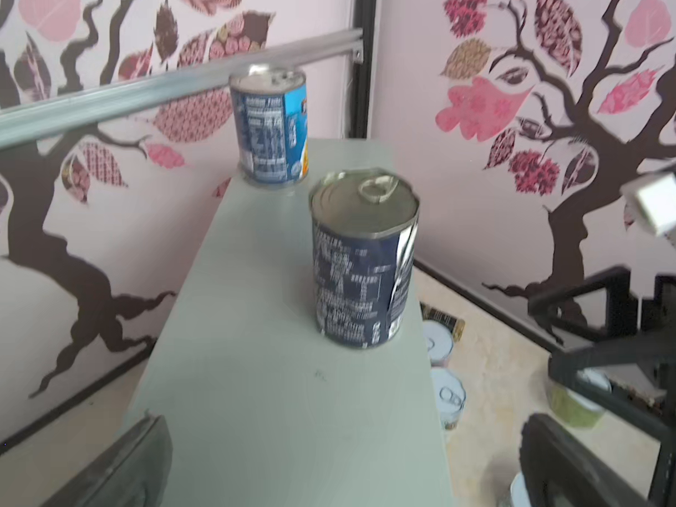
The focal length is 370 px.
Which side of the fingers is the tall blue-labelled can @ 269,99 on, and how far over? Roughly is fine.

7 cm left.

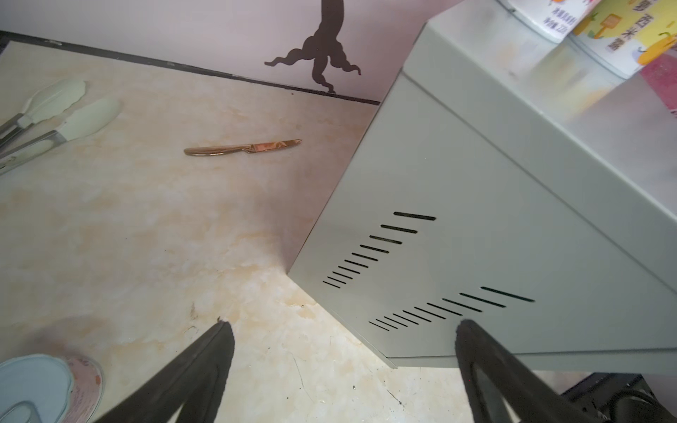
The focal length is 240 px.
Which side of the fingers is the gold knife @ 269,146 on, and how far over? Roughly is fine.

14 cm left.

